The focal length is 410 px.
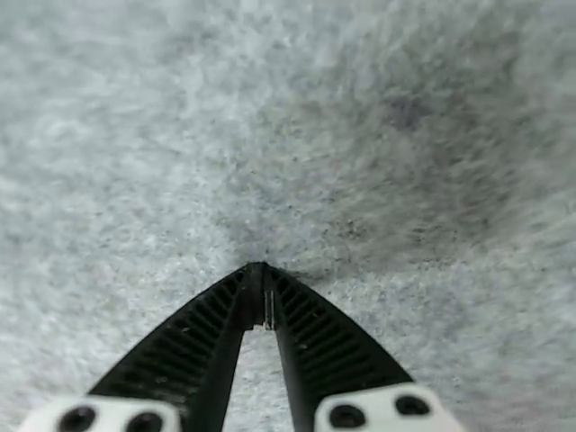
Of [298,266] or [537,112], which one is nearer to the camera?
[537,112]

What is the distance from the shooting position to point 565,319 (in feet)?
0.46

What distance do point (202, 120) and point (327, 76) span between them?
0.03m

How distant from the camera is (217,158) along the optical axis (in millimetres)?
106

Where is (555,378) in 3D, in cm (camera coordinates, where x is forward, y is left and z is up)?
(16.5, -11.3, -6.8)

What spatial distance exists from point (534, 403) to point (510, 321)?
67 mm

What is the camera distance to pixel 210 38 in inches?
3.47

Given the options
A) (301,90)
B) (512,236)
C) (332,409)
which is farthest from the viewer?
(512,236)

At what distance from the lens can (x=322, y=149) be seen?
0.343 ft

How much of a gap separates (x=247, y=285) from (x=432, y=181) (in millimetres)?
59

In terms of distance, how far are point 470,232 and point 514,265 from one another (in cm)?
2.1

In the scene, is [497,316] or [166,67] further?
[497,316]

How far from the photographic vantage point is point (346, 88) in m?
0.10

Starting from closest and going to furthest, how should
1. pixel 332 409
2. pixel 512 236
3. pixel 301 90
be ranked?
pixel 332 409 → pixel 301 90 → pixel 512 236

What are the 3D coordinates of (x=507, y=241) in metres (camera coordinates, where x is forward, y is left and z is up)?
(0.120, -0.067, -0.009)

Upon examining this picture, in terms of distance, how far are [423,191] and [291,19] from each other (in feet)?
0.18

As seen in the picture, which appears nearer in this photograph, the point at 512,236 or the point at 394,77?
the point at 394,77

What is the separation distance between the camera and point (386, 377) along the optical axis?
85 mm

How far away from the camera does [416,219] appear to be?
0.379 ft

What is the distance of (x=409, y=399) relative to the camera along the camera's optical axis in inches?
3.03

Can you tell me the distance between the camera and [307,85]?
0.309 ft

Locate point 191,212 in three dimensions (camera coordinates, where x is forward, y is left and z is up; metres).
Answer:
(0.117, 0.024, 0.000)

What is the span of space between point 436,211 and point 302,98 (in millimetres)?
50
